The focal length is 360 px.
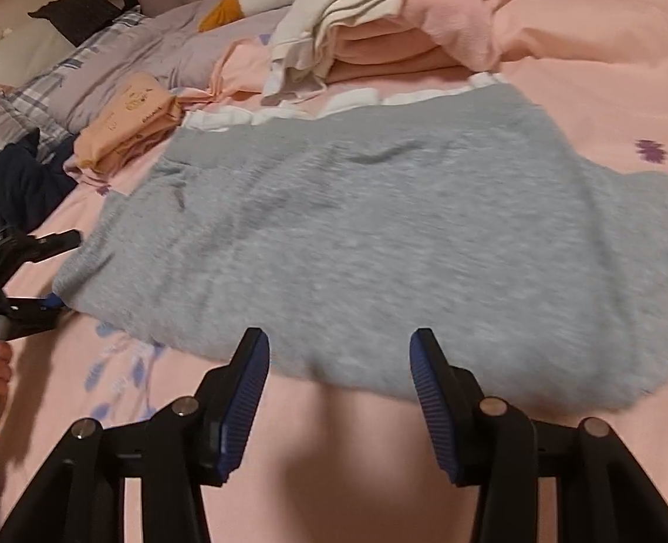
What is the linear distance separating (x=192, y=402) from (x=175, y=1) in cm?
159.4

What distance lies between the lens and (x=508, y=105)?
0.214 metres

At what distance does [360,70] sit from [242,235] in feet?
0.902

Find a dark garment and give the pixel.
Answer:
(26,186)

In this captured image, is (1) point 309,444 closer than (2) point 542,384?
No

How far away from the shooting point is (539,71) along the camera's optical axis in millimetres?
274

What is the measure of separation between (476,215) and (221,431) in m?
0.174

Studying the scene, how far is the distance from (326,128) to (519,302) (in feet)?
0.610

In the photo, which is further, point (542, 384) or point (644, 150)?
point (644, 150)

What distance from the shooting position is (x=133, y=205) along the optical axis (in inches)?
12.80

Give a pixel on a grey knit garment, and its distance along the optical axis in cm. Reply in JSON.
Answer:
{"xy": [390, 245], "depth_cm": 19.2}

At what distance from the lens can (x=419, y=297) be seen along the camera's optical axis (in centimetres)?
17.4

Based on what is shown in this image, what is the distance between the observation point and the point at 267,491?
0.141 metres

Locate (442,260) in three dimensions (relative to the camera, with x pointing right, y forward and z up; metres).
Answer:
(0.057, 0.184, 0.005)

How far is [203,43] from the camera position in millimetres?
507

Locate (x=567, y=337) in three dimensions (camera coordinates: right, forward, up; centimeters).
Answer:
(10.3, 13.4, -3.1)

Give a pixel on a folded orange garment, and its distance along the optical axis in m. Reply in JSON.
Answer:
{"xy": [131, 127], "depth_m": 0.412}

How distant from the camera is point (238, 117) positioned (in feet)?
1.001

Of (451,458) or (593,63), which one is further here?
(593,63)

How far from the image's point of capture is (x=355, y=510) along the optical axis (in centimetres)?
12.4
